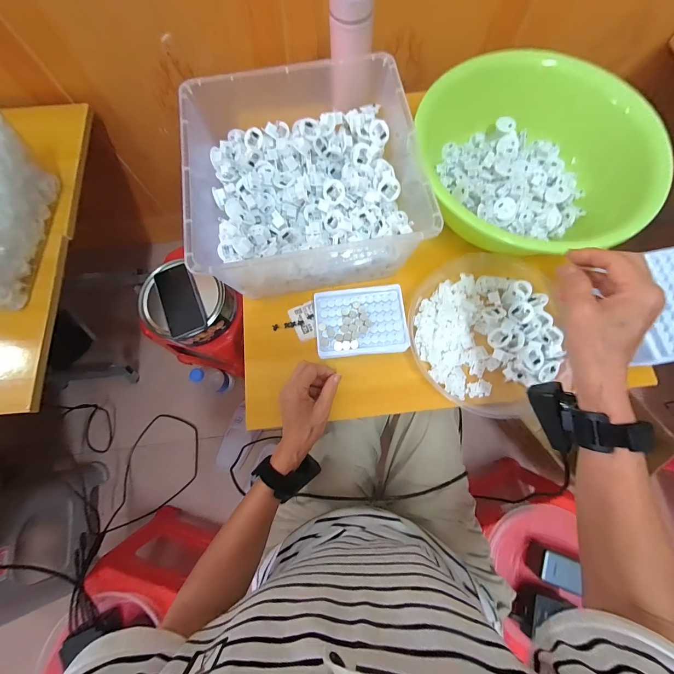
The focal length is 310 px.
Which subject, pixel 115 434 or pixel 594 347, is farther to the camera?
pixel 115 434

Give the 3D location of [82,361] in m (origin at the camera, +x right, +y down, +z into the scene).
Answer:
(-0.765, 0.073, 0.922)

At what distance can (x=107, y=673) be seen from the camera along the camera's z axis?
0.762 ft

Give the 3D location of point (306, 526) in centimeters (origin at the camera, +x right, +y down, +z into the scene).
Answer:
(-4.4, 26.8, 43.4)

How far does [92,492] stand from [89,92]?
3.132 ft

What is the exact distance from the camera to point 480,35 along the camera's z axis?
586 millimetres

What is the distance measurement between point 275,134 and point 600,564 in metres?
0.64

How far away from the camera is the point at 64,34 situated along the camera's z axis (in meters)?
0.58

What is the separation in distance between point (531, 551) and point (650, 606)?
16.62 inches

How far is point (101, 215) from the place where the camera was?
0.81 meters

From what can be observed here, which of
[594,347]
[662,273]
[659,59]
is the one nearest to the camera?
[594,347]

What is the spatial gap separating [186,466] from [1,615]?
15.77 inches

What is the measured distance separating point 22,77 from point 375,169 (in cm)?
72.9

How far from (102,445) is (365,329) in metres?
0.92

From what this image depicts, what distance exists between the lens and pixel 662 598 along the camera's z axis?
0.793ft

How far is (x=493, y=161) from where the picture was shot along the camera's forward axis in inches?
20.06

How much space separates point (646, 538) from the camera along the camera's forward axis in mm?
254

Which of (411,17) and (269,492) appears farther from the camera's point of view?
(411,17)

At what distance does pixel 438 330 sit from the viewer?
0.45 m

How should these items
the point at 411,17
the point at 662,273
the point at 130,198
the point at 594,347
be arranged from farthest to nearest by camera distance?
the point at 130,198 > the point at 411,17 > the point at 662,273 > the point at 594,347

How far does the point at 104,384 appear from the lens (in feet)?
2.99

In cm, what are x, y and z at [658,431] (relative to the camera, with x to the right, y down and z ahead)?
(68.1, 20.0, 64.7)

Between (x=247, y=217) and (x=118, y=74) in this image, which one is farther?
(x=118, y=74)
